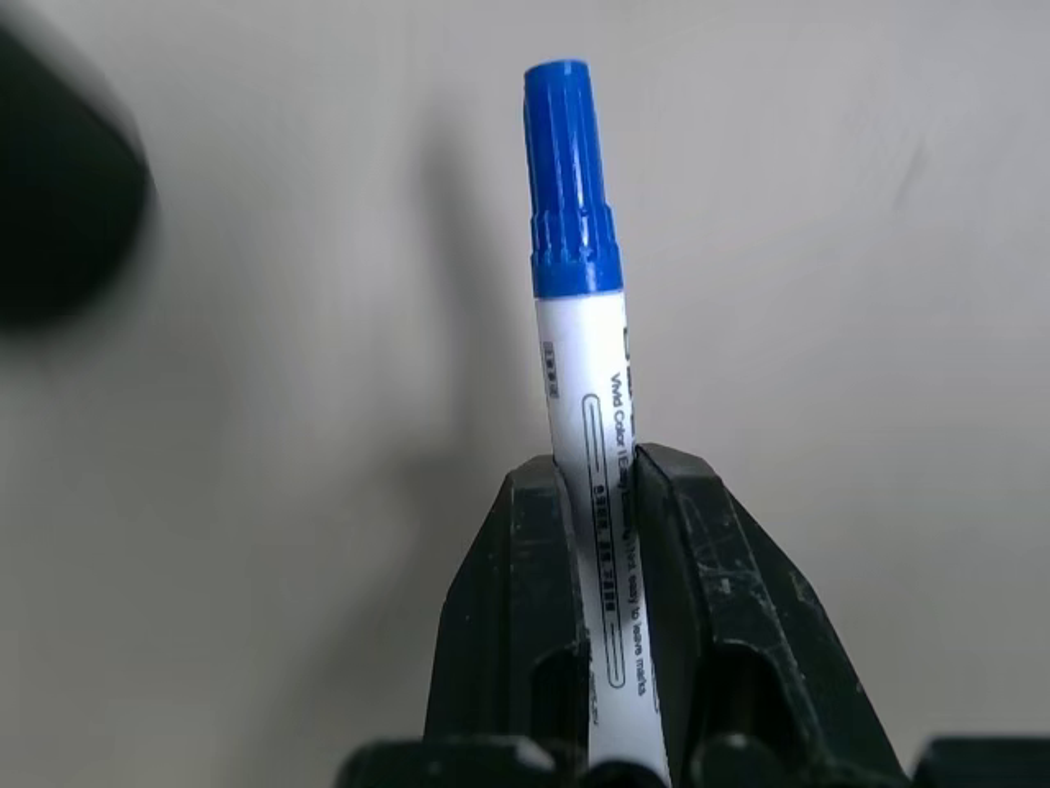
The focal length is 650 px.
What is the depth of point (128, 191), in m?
0.124
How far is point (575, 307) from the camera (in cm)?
9.0
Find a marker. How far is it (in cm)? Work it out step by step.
Location: (578, 278)
Endpoints: (552, 427), (632, 419)
Apparent span = sqrt((632 - 552)^2 + (427 - 419)^2) = 80 px
True span: about 1.2 cm
Depth = focal length * true span / apparent span = 650 * 1.2 / 80 = 9.8 cm
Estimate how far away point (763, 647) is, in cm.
6.1
